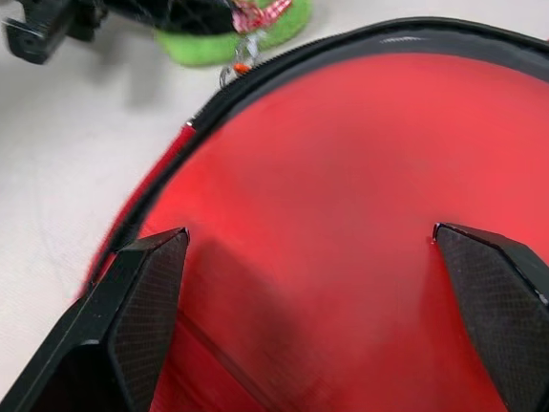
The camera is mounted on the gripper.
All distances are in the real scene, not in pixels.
distance pixel <329, 269> and pixel <398, 238> -> 22 mm
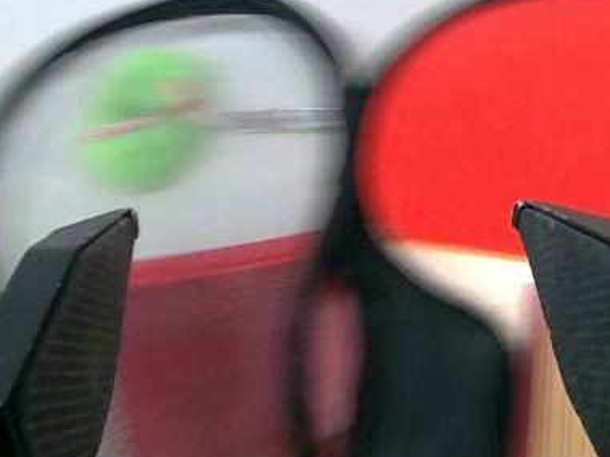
distance pixel <206, 84> and pixel <216, 78> -> 6 mm
